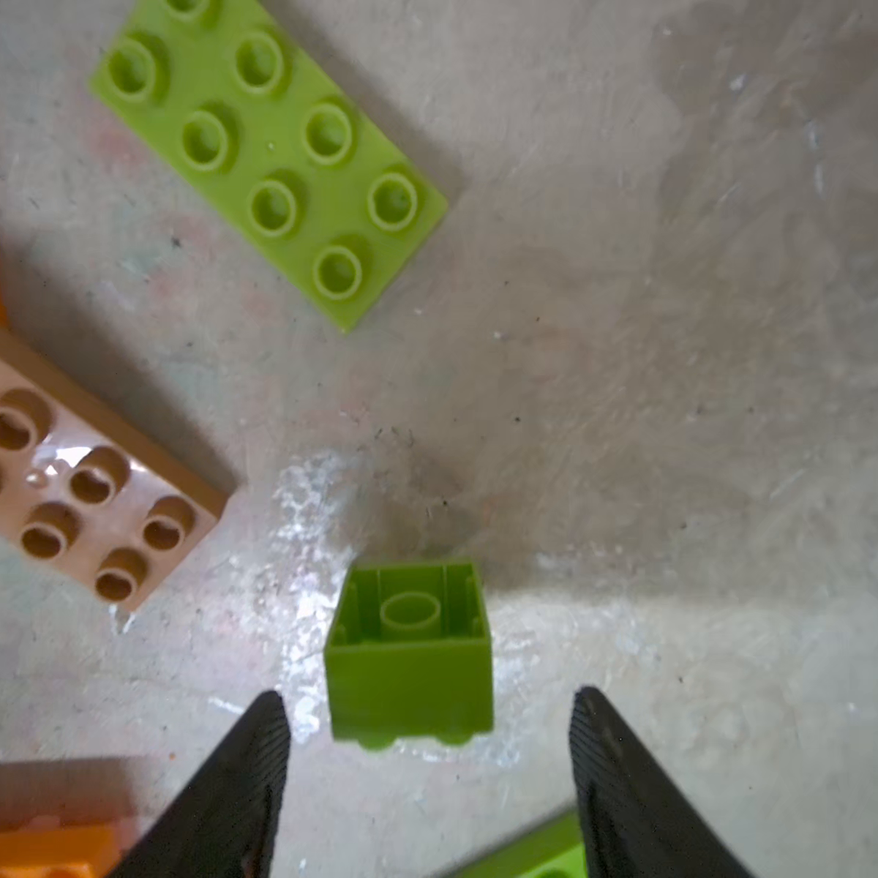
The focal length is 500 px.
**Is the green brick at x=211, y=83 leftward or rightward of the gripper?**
Left.

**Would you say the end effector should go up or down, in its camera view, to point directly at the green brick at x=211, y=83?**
Up.

